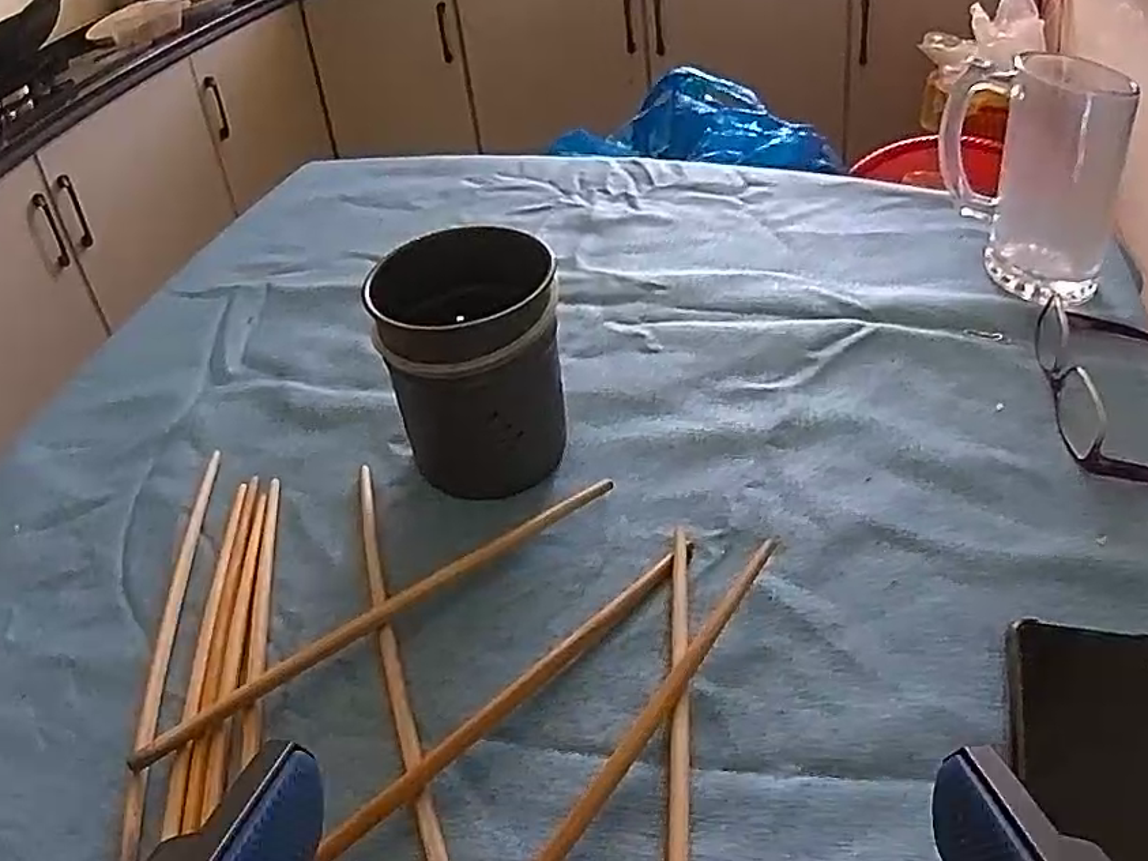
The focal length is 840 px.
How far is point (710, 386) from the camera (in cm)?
43.3
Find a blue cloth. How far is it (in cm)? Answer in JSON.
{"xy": [776, 356], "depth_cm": 44.5}
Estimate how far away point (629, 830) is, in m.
0.272
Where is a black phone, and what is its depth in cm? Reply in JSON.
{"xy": [1094, 706], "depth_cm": 28.1}
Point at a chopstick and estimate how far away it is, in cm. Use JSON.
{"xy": [655, 711], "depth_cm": 29.0}
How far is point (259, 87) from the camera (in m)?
1.366
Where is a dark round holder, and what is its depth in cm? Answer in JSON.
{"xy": [474, 293], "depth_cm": 37.4}
